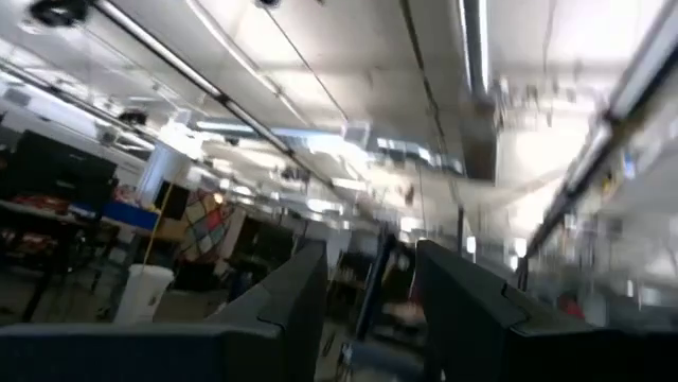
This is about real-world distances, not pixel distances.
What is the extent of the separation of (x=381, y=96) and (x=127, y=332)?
2.792 metres

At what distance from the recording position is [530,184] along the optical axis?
10.887 feet

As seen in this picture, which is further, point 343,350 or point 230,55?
point 230,55

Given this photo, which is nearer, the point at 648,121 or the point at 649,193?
the point at 648,121

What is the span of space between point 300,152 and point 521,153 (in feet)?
7.307

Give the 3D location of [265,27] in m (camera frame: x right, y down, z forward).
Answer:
(-0.519, -1.131, 2.311)

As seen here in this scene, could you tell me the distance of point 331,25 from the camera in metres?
2.161

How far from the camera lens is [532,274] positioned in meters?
4.229

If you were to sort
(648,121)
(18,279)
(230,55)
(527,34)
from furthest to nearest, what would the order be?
(18,279)
(230,55)
(648,121)
(527,34)

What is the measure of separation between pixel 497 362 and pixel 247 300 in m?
0.048

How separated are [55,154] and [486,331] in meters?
3.361

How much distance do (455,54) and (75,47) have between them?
315.1cm

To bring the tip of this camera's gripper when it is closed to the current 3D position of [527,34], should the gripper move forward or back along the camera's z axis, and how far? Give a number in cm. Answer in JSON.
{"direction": "forward", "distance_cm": 180.3}

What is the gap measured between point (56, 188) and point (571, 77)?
12.108 feet

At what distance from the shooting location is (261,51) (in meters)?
2.541

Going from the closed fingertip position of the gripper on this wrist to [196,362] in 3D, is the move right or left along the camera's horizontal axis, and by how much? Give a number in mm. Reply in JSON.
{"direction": "left", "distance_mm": 25}

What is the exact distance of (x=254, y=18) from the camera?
2.264 m

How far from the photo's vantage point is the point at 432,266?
0.296 ft

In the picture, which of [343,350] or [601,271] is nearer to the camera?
[343,350]

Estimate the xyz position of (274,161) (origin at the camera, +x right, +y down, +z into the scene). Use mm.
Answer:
(-824, -398, 4218)

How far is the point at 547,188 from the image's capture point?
3.311 meters

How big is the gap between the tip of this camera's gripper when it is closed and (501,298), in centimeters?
4.7

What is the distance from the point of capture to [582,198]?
10.306 ft

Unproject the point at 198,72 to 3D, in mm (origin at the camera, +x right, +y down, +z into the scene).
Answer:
(-1244, -1053, 2960)

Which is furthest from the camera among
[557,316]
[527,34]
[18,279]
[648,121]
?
[18,279]

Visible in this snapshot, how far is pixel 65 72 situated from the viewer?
11.115 feet

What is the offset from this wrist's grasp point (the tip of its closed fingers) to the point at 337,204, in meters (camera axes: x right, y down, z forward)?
(-0.074, 0.118, 4.633)
